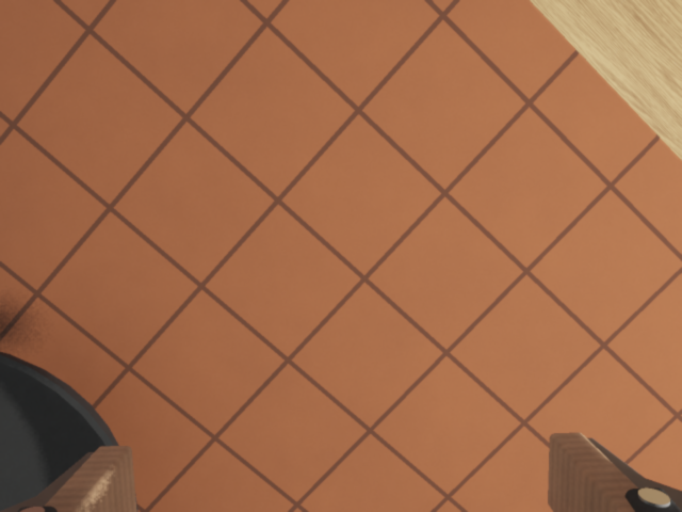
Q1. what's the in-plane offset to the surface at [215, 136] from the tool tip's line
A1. 0.058 m left / 0.089 m up

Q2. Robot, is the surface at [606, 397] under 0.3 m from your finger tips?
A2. Yes

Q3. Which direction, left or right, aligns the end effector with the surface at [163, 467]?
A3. Left

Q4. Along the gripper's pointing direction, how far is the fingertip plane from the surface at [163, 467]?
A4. ~0.142 m

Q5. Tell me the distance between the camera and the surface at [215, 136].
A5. ~0.232 m

